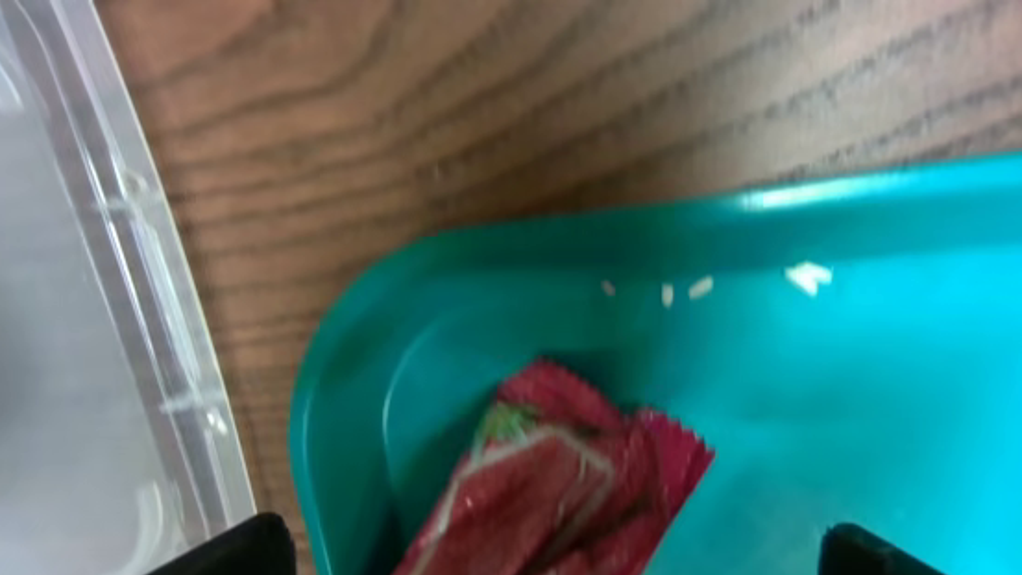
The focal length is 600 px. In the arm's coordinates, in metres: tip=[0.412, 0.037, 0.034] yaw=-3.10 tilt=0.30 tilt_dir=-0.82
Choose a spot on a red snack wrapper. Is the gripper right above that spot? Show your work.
Red snack wrapper: at (579, 474)
Where the gripper would land: (572, 491)
Error right in the image ≈ 0.001 m
Error up in the image ≈ 0.003 m
Image right, in the arm's axes = (cos(yaw), sin(yaw)) = (cos(-3.10), sin(-3.10)) = (-0.999, -0.042)
Image up, in the arm's axes = (-sin(yaw), cos(yaw)) = (0.042, -0.999)
Move = error right × image right + error up × image up = 0.001 × (-0.999, -0.042) + 0.003 × (0.042, -0.999) = (-0.001, -0.003) m
Goal = tip + move = (0.412, 0.037) + (-0.001, -0.003) = (0.411, 0.034) m
Distance to move = √((-0.001)² + (-0.003)²) = 0.003 m
Lined up (within 0.02 m)? 0.003 < 0.02, so yes
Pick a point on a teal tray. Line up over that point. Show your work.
Teal tray: at (912, 394)
Where the gripper would land: (572, 491)
Error right in the image ≈ 0.063 m
Error up in the image ≈ 0.017 m
Image right, in the arm's axes = (cos(yaw), sin(yaw)) = (cos(-3.10), sin(-3.10)) = (-0.999, -0.042)
Image up, in the arm's axes = (-sin(yaw), cos(yaw)) = (0.042, -0.999)
Move = error right × image right + error up × image up = 0.063 × (-0.999, -0.042) + 0.017 × (0.042, -0.999) = (-0.062, -0.020) m
Goal = tip + move = (0.412, 0.037) + (-0.062, -0.020) = (0.350, 0.017) m
Distance to move = √((-0.062)² + (-0.020)²) = 0.065 m
Already lined up (within 0.02 m)? 0.065 ≥ 0.02, so no
